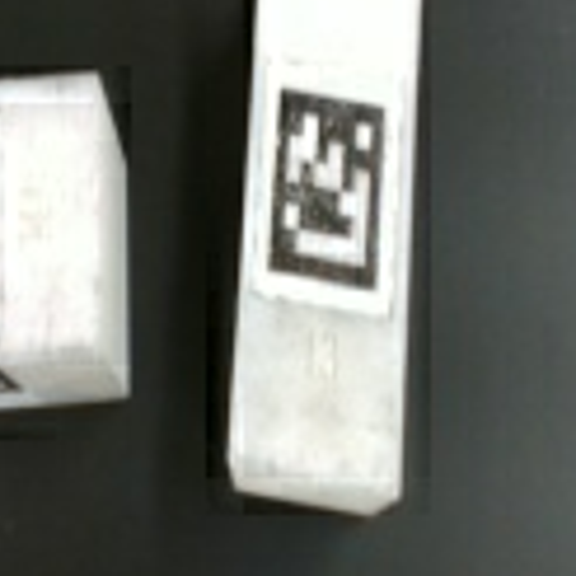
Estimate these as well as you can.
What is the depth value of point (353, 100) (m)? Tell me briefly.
The depth of point (353, 100) is 0.137 m.
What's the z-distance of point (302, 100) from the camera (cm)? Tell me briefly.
Point (302, 100) lies at roughly 13.6 cm from the camera.
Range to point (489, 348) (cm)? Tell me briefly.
Measured from the camera, point (489, 348) is 16.2 cm away.
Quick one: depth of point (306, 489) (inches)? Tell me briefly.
Seen from the camera, point (306, 489) lies at a depth of 5.2 in.
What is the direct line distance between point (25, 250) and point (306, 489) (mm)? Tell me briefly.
Measured point to point, point (25, 250) and point (306, 489) are 56 mm apart.
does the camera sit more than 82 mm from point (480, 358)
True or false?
True
